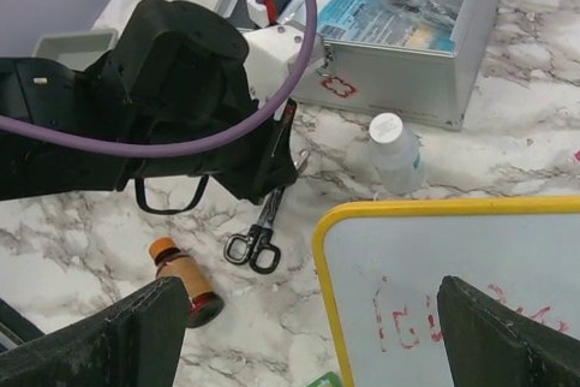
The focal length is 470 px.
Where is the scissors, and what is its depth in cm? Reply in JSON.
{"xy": [245, 248], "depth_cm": 50.5}
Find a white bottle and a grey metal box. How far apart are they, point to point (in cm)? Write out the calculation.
White bottle: pixel (394, 144), depth: about 39.3 cm
Grey metal box: pixel (426, 85), depth: about 42.7 cm
Difference in the image plane: about 6.9 cm
Depth difference = 42.7 - 39.3 = 3.4 cm
Straight-line distance = sqrt(difference in the image plane^2 + depth difference^2) = sqrt(6.9^2 + 3.4^2) = 7.7 cm
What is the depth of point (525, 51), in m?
0.491
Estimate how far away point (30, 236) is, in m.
0.606
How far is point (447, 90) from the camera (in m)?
0.421
